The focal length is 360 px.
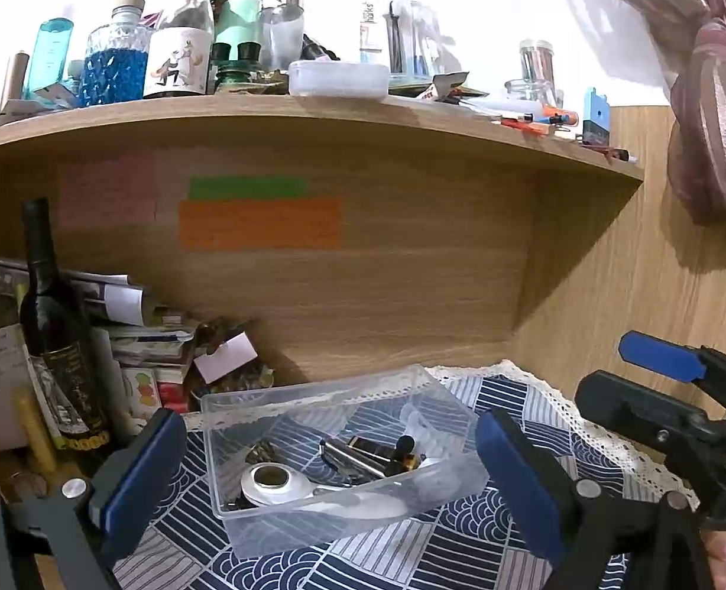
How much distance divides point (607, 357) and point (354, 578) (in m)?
0.401

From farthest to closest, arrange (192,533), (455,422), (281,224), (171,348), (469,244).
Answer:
1. (469,244)
2. (281,224)
3. (455,422)
4. (171,348)
5. (192,533)

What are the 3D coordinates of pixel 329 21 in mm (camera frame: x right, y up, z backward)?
(-34, 351, -367)

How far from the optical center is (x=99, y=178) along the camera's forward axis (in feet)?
1.139

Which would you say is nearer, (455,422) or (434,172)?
(455,422)

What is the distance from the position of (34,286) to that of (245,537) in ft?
0.896

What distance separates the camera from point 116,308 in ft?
0.977

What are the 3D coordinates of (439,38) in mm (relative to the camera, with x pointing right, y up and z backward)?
(110, 342, -390)

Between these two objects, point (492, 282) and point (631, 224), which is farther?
point (492, 282)

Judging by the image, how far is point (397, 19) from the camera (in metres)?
0.358

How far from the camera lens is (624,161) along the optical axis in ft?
1.013

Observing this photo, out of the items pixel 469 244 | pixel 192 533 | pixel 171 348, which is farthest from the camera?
pixel 469 244

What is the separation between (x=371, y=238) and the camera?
18.99 inches

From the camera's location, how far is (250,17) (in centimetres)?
28.1

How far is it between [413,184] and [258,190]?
0.667ft

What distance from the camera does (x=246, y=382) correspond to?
0.404 meters

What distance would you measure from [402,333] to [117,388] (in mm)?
395

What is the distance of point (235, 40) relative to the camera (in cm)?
29.2

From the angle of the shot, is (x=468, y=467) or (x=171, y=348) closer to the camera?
(x=468, y=467)

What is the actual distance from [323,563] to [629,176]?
0.500m

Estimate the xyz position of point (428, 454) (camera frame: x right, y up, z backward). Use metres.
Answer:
(0.078, -0.182, -0.385)

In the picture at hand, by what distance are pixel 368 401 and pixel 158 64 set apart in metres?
0.445

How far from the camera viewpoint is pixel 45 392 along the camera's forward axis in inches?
8.97
